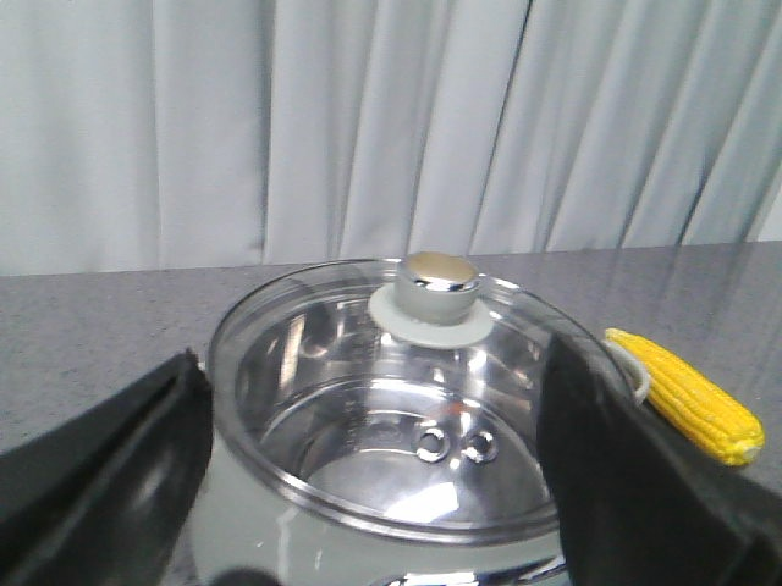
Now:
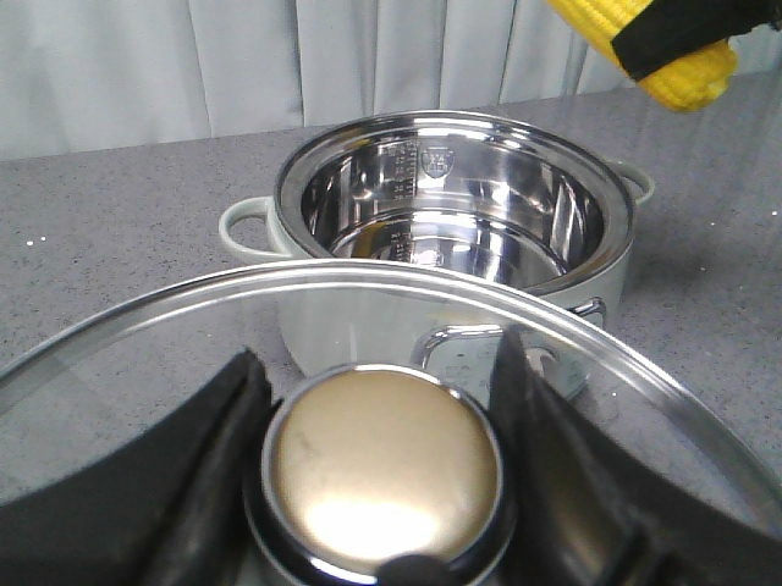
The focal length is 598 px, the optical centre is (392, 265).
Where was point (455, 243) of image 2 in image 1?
[418, 420]
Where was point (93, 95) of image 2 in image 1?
[30, 218]
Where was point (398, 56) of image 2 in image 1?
[369, 201]
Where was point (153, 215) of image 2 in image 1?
[70, 358]
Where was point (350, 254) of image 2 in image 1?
[294, 429]
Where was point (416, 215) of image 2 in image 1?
[375, 382]
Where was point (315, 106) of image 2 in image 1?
[277, 245]
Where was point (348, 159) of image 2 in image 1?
[301, 316]
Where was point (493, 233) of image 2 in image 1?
[465, 412]
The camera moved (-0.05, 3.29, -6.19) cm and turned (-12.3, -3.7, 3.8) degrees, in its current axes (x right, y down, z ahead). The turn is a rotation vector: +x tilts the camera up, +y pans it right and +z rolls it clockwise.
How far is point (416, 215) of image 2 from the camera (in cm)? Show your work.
Match in image 1: (375, 382)
Lens distortion: small
Without the rotation = (375, 382) rotated by (12.3, 3.7, -3.8) degrees = (417, 252)
Disparity in y = 252 - 215 = 37 px
Pixels from centre = 252 - 265 = -13 px
Depth = (focal length * move down - pixels from centre * move ahead) / disparity = (598 * 3.29 - (-13) * (-6.19)) / 37 = (1967.42 - 80.47) / 37 = 1886.95 / 37 = 51.0 cm
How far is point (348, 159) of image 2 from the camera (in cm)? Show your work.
Match in image 1: (301, 316)
Lens distortion: small
Without the rotation = (301, 316) rotated by (12.3, 3.7, -3.8) degrees = (339, 192)
Disparity in y = 192 - 159 = 33 px
Pixels from centre = 192 - 265 = -73 px
Depth = (focal length * move down - pixels from centre * move ahead) / disparity = (598 * 3.29 - (-73) * (-6.19)) / 33 = (1967.42 - 451.87) / 33 = 1515.55 / 33 = 45.9 cm
